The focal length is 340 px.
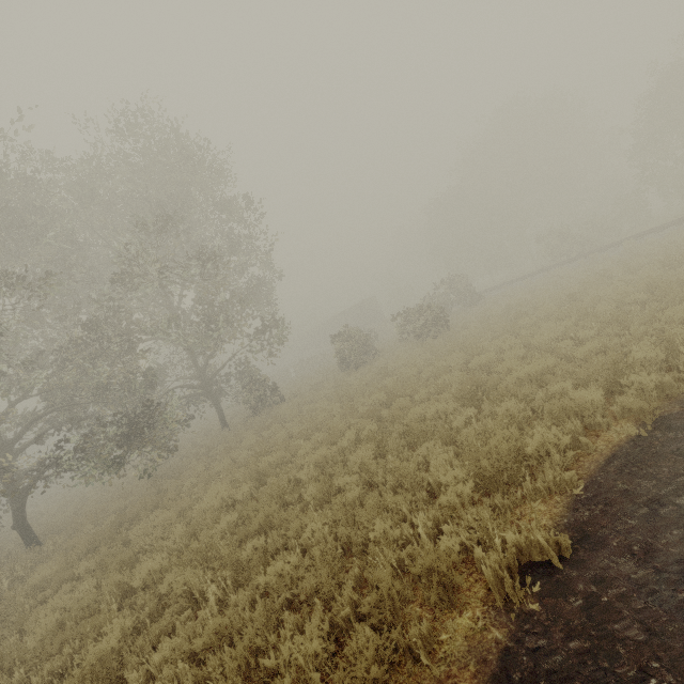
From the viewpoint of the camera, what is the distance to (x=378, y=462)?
288 inches

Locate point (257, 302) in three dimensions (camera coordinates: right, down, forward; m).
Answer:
(-5.64, -2.59, 22.69)

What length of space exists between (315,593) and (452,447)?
11.4 feet

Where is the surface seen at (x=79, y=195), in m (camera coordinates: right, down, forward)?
(-11.71, -6.56, 15.26)

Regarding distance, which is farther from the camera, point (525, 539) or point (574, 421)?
point (574, 421)

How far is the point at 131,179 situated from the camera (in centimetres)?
1720

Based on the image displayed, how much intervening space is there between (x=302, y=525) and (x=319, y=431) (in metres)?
6.66

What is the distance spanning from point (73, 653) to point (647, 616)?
7.66m

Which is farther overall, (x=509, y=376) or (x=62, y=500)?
(x=62, y=500)

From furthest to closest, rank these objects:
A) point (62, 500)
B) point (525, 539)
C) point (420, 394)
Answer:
1. point (62, 500)
2. point (420, 394)
3. point (525, 539)

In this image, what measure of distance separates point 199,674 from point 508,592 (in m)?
3.52

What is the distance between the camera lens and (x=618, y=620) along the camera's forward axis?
9.62ft

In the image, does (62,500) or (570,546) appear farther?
(62,500)

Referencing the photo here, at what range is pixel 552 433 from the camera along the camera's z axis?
16.5 ft

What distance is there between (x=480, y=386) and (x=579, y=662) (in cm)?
657

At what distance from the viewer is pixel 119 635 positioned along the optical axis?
15.9ft

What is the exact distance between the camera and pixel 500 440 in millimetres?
5023

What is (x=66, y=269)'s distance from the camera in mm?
15359

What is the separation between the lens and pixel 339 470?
7.39 m

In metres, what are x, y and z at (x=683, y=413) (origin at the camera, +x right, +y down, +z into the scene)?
(5.10, 1.06, 5.11)

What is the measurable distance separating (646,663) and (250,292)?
2227 centimetres

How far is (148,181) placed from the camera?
17.4 meters

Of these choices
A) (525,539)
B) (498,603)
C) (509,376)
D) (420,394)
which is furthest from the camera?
(420,394)
